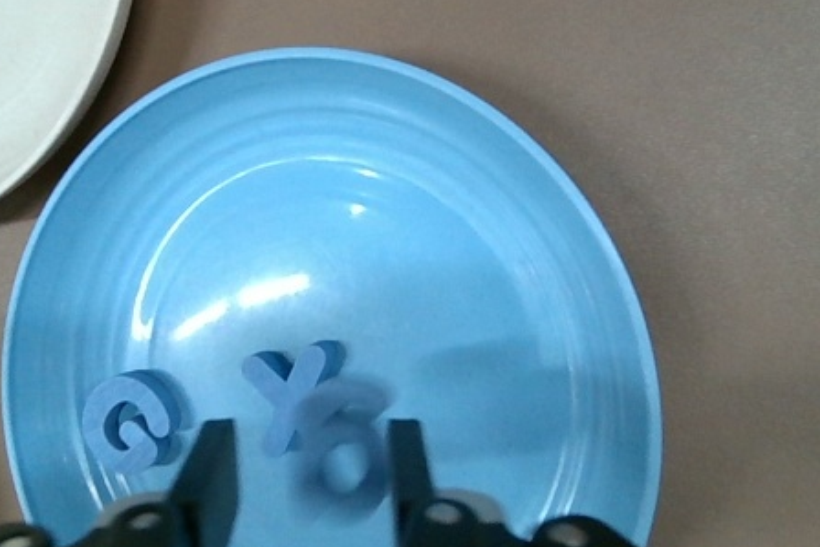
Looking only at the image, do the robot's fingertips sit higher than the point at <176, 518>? Yes.
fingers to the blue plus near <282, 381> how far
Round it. 2 in.
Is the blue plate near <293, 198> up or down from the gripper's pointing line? Up.
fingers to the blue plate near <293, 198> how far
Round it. 3 in.
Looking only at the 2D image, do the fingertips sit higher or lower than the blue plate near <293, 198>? Lower.
